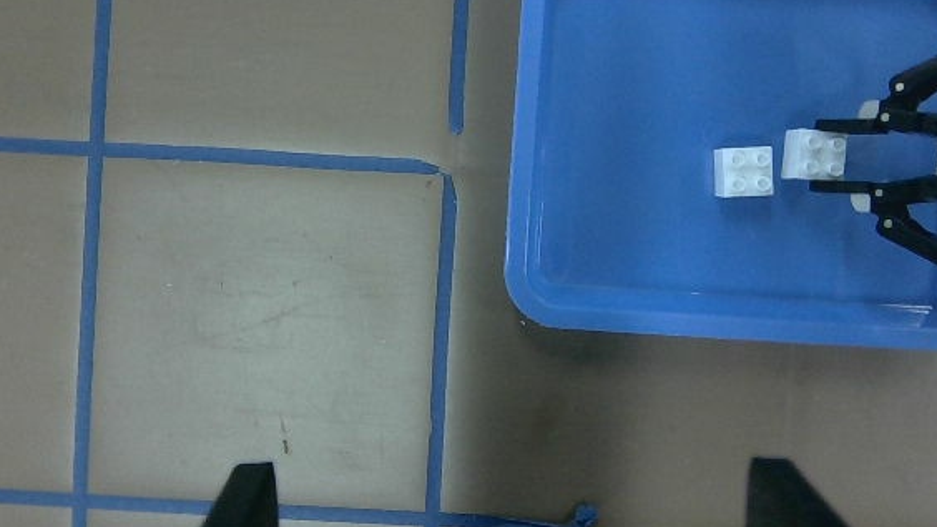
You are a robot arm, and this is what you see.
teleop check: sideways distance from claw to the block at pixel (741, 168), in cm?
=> 17.2 cm right
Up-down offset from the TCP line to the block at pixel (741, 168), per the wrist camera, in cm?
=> 3.7 cm up
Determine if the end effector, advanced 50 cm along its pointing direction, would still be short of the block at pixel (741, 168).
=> No
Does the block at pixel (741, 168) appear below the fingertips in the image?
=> No
